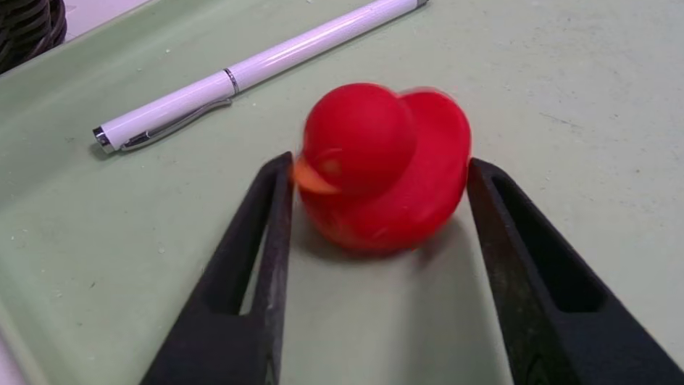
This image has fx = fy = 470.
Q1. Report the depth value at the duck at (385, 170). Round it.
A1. 12 cm

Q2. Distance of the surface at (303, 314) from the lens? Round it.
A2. 14 cm

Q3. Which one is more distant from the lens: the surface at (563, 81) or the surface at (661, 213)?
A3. the surface at (563, 81)

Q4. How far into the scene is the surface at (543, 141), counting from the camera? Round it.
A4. 16 cm

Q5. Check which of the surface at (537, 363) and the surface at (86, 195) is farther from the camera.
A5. the surface at (86, 195)

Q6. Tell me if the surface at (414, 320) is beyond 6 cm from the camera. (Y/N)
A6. Y

